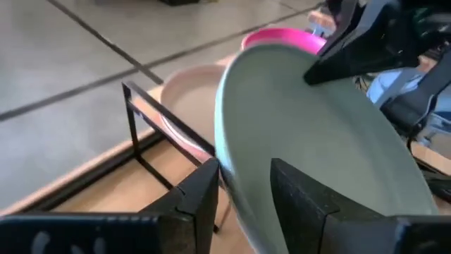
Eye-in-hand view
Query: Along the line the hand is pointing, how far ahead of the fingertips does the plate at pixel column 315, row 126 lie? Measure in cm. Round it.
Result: Along the gripper's pointing direction, the plate at pixel column 315, row 126 lies ahead of the fingertips by 8 cm.
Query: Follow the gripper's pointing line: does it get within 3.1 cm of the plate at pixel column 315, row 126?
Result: No
